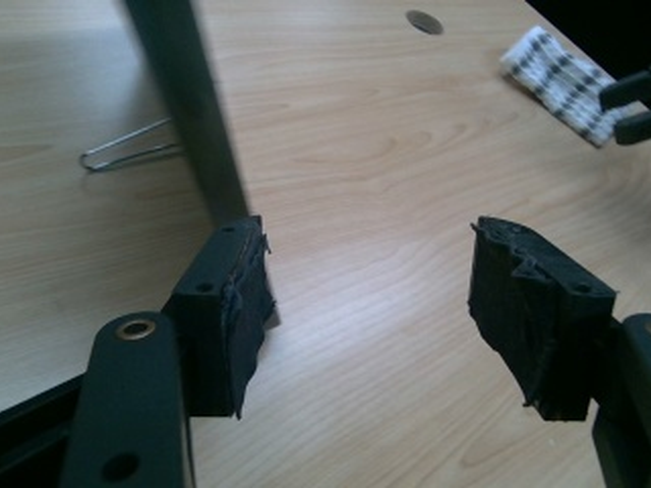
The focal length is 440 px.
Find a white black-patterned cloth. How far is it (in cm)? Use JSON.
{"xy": [564, 78], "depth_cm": 49.3}
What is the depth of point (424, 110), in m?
0.418
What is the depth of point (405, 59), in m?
0.462
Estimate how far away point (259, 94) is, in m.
0.361
